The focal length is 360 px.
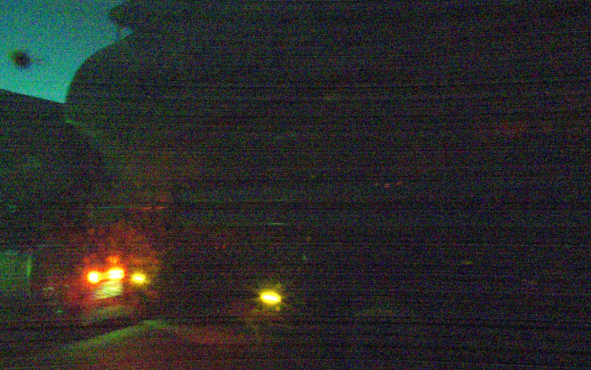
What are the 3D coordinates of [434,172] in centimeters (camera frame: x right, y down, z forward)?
(89, -8, 233)

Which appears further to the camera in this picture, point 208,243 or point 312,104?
point 208,243

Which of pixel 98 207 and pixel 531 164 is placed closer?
pixel 531 164

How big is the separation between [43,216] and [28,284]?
178 cm

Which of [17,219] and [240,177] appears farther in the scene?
[17,219]

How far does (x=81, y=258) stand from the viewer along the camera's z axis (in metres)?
4.16

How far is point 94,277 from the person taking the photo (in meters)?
4.09

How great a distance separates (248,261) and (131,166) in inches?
85.0

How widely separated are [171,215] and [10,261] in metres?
3.38

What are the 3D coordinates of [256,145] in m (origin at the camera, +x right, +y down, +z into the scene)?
(-0.32, -0.32, 3.02)

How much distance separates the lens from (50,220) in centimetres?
644

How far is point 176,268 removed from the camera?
4.33 meters

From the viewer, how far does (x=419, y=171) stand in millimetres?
2357

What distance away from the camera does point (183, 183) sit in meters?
3.72

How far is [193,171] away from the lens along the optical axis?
358cm

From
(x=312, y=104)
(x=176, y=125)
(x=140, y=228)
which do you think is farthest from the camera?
(x=140, y=228)

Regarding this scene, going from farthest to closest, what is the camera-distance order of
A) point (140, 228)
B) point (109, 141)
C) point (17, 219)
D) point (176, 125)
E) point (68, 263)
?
point (109, 141), point (17, 219), point (140, 228), point (68, 263), point (176, 125)

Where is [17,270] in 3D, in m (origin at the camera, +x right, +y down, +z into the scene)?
(-3.88, 1.15, 5.00)

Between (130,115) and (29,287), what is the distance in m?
2.96

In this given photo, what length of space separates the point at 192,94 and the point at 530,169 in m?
2.67

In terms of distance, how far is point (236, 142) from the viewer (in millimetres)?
3132

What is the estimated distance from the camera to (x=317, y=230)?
2621mm

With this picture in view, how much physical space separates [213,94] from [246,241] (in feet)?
4.53
